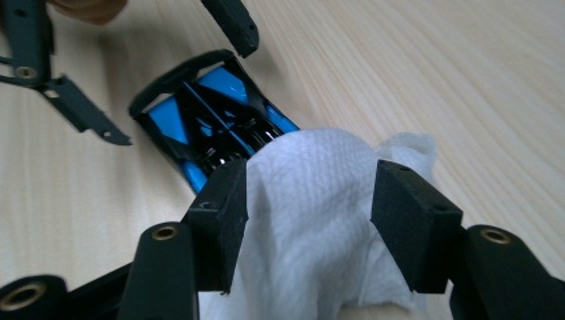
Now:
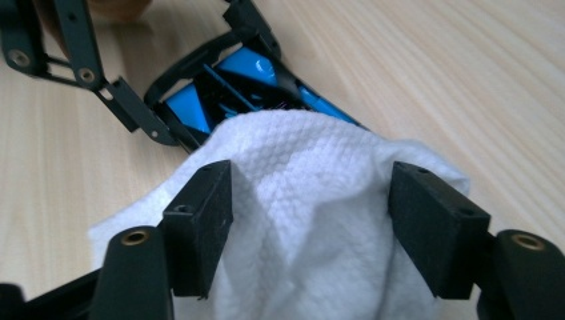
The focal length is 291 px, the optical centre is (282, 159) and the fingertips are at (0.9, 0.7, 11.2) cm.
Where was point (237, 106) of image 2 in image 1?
[212, 121]
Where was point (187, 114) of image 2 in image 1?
[167, 125]
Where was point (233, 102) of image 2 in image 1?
[209, 117]
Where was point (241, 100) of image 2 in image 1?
[215, 117]
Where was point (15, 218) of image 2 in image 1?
[1, 210]
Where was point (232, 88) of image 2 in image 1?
[207, 105]
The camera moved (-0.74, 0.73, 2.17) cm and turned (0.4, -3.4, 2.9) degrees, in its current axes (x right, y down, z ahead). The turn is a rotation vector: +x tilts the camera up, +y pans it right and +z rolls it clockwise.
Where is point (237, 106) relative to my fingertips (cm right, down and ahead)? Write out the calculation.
Same point in image 1: (212, 121)
Lens distortion: small
Without the rotation = (212, 121) rotated by (-0.4, 3.4, -2.9) degrees = (228, 127)
Parallax in y = 127 − 106 = 21 px
Pixels from centre = 127 − 159 = -32 px
Depth = (focal length × move down − pixels from centre × move ahead) / parallax = (291 × 0.73 − (-32) × 2.17) / 21 = (212.43 − (-69.44)) / 21 = 281.87 / 21 = 13.4 cm
Right of the camera = (x − centre x) × depth / focal length = (237 − 282) × 13.4 / 291 = -2.1 cm
Down from the camera = (y − centre y) × depth / focal length = (106 − 159) × 13.4 / 291 = -2.4 cm
From the fingertips = (right, down, depth) − fingertips = (-2.1, -2.4, 13.4) − (0.9, 0.7, 11.2) = (-3.0, -3.1, 2.2) cm
Is that point where the fingertips would close? no
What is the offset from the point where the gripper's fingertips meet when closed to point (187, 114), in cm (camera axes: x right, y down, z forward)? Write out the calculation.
Same point in image 1: (167, 125)
Lens distortion: small
Without the rotation = (167, 125) rotated by (-0.4, 3.4, -2.9) degrees = (185, 133)
Parallax in y = 133 − 114 = 19 px
Pixels from centre = 133 − 159 = -26 px
Depth = (focal length × move down − pixels from centre × move ahead) / parallax = (291 × 0.73 − (-26) × 2.17) / 19 = (212.43 − (-56.42)) / 19 = 268.85 / 19 = 14.2 cm
Right of the camera = (x − centre x) × depth / focal length = (187 − 282) × 14.2 / 291 = -4.6 cm
Down from the camera = (y − centre y) × depth / focal length = (114 − 159) × 14.2 / 291 = -2.2 cm
From the fingertips = (right, down, depth) − fingertips = (-4.6, -2.2, 14.2) − (0.9, 0.7, 11.2) = (-5.5, -2.9, 3.0) cm
Is that point where the fingertips would close? no
